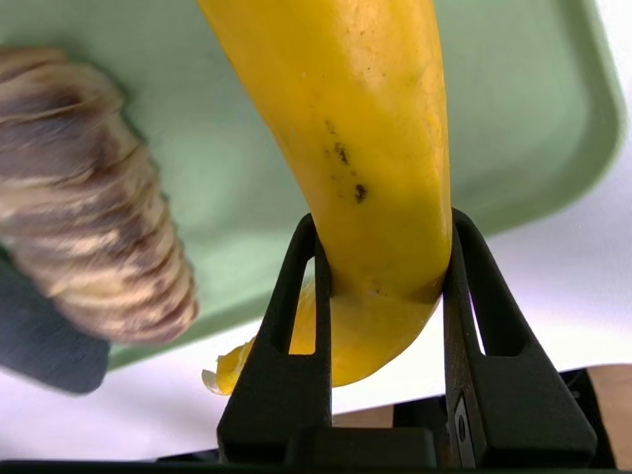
Operator: What distance separates pixel <89, 272> from the camera?
Robot: approximately 7.3 inches
Operator: Is pixel <160, 456> or is pixel <118, 296> the farther one from the camera?
Robot: pixel <160, 456>
Operator: Tell me which of pixel <35, 432> and pixel <80, 143> sits nearer to the lens.
Robot: pixel <80, 143>
Operator: Give me the depth of pixel <190, 60>.
Robot: approximately 6.2 inches
